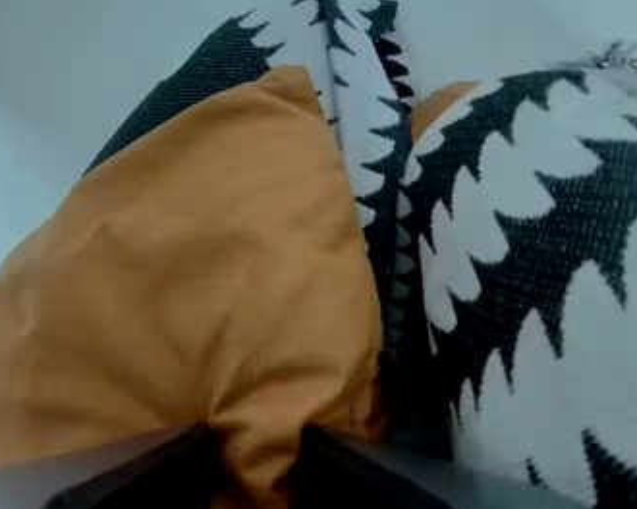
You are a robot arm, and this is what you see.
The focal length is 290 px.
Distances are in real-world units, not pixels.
Operator: distance the spot at (361, 174) and the spot at (193, 87)
Roughly is fine. Spell it out.
Robot: One hundred twenty-nine millimetres.
Operator: distance the spot at (68, 122) and the spot at (429, 164)
Roughly is fine. Spell it out.
Robot: Three hundred thirty-two millimetres.
Operator: distance the spot at (80, 66) and the spot at (213, 68)
Roughly is fine. Spell it out.
Robot: One hundred seventy-one millimetres.
Operator: Tell me the distance from the viewpoint to the spot at (429, 164). Roughly is fine. Spell it out.
Robot: One hundred forty-three millimetres.
Operator: quick q: the spot at (361, 174) under 80 millimetres from the cam?
Robot: No.
Operator: Would the spot at (213, 68) be more than 130 millimetres from the camera in this shot?
Robot: Yes.
